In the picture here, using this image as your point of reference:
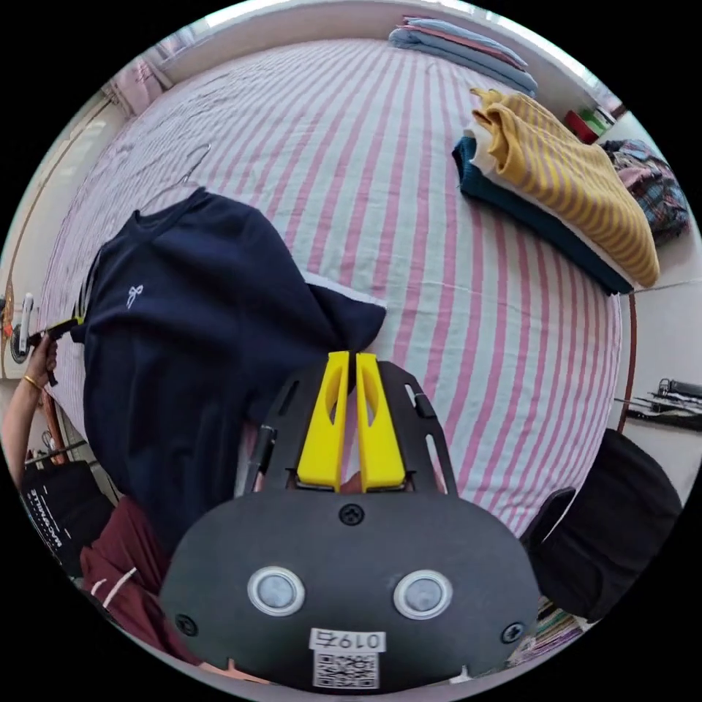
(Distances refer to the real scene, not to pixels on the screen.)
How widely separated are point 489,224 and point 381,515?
12.20 inches

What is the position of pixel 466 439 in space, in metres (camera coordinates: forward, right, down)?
(0.202, 0.130, 0.094)

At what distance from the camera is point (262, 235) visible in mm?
185

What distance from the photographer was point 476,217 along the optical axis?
198mm

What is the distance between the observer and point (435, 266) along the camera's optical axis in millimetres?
203

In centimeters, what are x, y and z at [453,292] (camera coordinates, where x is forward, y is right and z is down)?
(20.3, 11.0, -7.0)

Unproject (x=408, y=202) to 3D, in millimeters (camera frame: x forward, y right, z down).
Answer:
(202, 67, -185)

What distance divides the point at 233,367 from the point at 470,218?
1.092 feet

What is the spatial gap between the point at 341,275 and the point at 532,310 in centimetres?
23.9

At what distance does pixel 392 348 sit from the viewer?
208 mm

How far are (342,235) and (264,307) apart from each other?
0.378ft

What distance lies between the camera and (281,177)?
0.203 meters

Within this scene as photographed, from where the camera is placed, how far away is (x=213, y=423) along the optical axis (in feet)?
0.669

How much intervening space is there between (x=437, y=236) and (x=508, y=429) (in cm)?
24.4

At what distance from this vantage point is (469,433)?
0.662ft

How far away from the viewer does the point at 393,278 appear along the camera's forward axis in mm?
205

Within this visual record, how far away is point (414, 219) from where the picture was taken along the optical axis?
0.664ft

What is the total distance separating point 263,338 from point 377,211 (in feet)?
0.627
